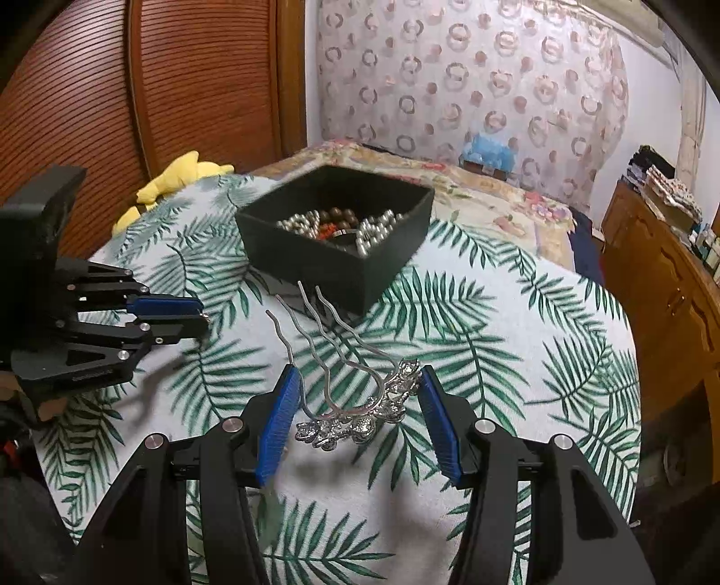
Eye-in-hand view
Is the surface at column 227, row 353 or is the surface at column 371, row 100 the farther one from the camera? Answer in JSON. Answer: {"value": "surface at column 371, row 100"}
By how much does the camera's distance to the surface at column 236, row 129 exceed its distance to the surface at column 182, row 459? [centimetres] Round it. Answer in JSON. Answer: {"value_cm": 89}
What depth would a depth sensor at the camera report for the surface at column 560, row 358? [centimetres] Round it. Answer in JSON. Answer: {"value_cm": 17}
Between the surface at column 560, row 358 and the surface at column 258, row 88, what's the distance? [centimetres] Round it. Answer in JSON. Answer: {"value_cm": 141}
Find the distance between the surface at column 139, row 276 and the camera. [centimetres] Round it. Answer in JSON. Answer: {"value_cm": 24}
